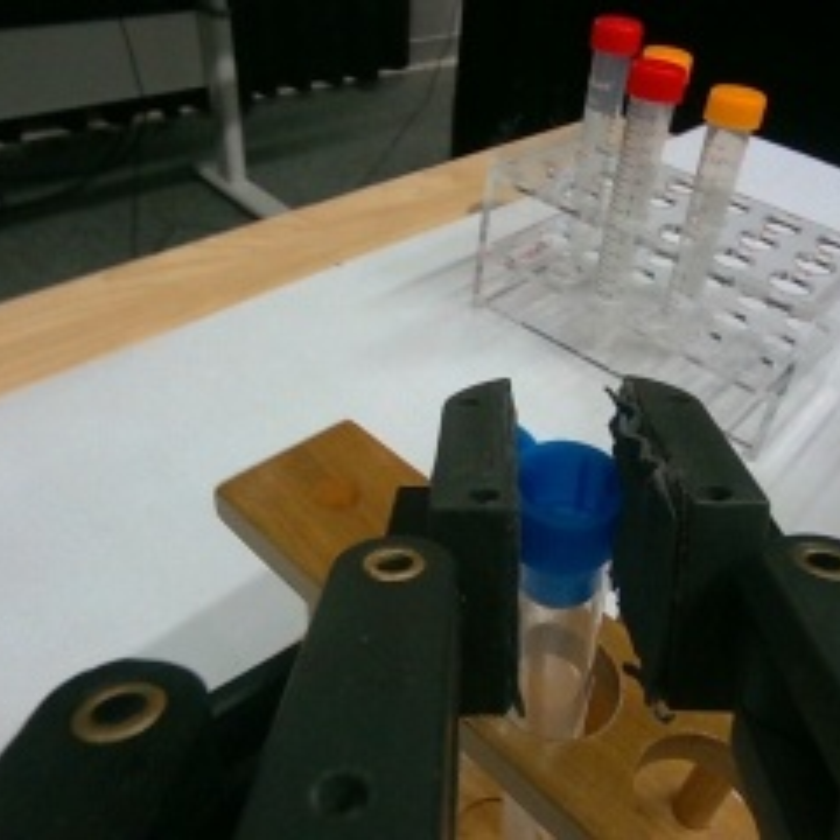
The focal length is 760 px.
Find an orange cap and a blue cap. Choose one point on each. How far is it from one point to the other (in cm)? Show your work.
Orange cap: at (736, 103), depth ≈ 28.3 cm
Blue cap: at (568, 470), depth ≈ 9.6 cm
Difference across the image ≈ 14.9 cm
Depth difference = 28.3 − 9.6 = 18.7 cm
Distance = √(difference across the image² + depth difference²) = √(14.9² + 18.7²) = 23.9 cm
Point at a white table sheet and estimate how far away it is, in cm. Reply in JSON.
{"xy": [1, 551], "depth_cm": 23.7}
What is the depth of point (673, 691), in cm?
8.0
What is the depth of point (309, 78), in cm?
235.7
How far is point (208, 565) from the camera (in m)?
0.242
